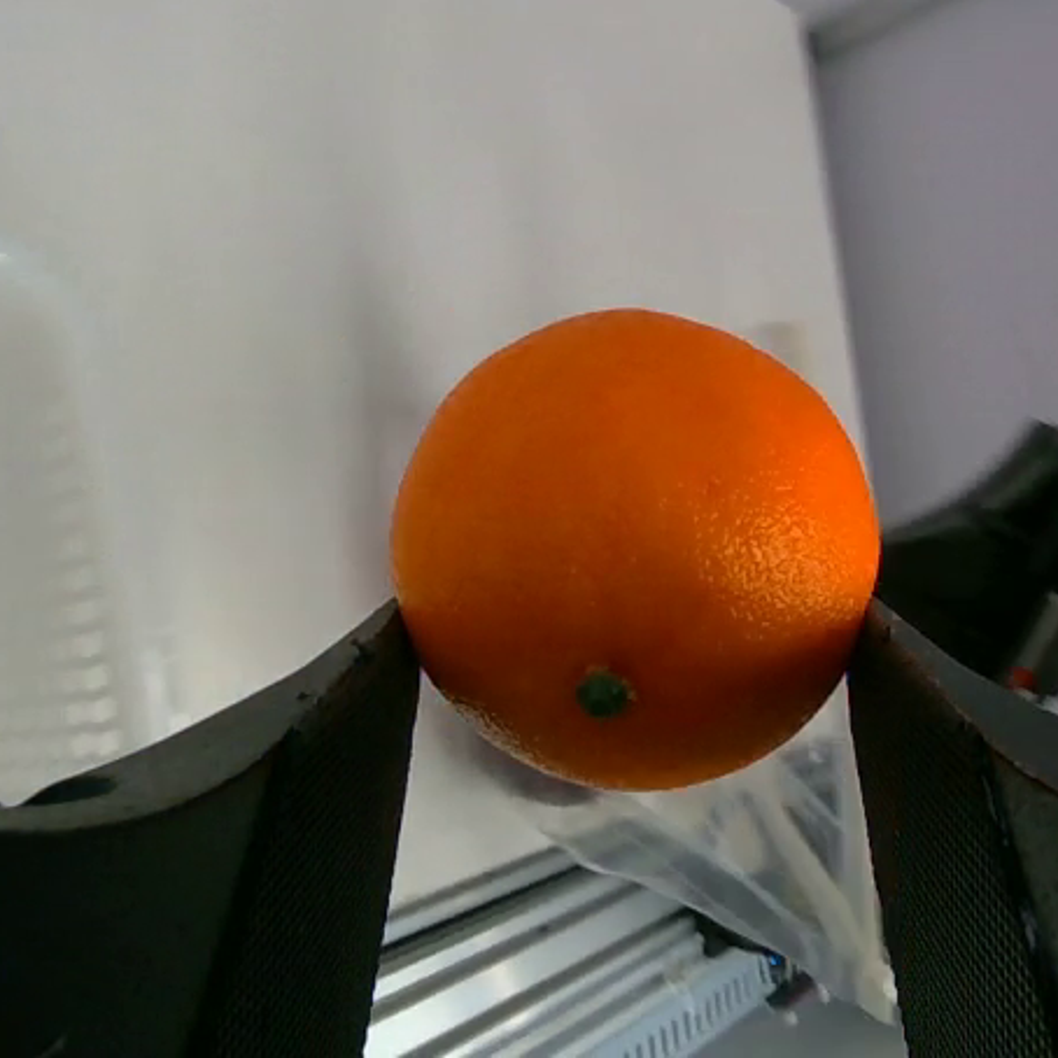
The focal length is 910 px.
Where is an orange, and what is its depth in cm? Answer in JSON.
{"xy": [637, 532], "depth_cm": 10.9}
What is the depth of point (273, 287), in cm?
43.5
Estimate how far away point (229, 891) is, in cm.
7.3
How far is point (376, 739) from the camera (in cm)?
11.2
